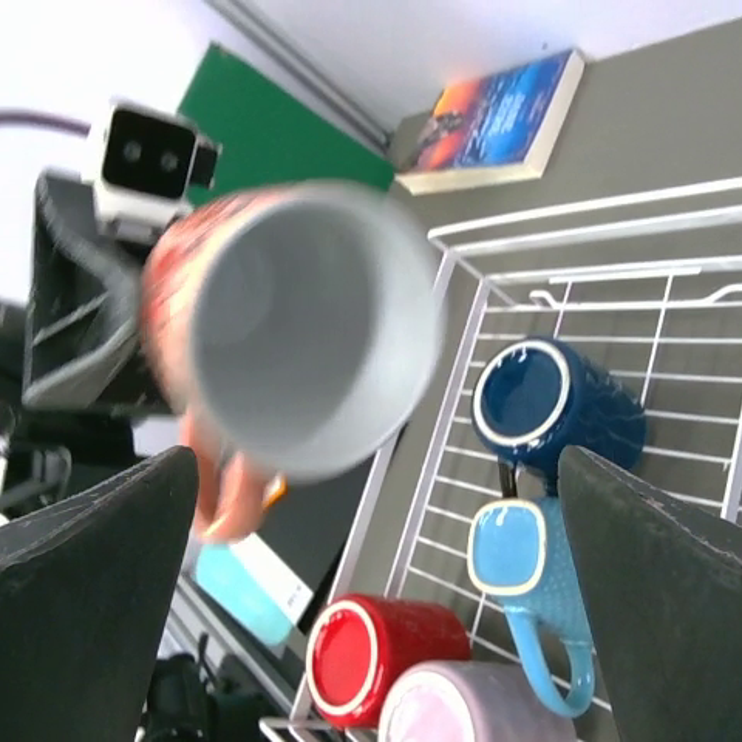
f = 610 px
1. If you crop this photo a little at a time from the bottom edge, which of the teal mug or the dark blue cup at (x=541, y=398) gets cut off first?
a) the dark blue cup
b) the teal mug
b
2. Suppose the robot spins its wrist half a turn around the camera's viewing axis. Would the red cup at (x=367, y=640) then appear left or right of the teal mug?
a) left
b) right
b
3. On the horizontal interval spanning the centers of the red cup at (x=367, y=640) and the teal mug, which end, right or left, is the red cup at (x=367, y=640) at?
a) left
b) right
a
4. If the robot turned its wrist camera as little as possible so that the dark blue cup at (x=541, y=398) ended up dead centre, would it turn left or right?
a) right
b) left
a
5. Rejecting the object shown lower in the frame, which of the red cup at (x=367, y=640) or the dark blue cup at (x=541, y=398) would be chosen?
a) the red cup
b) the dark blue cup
b
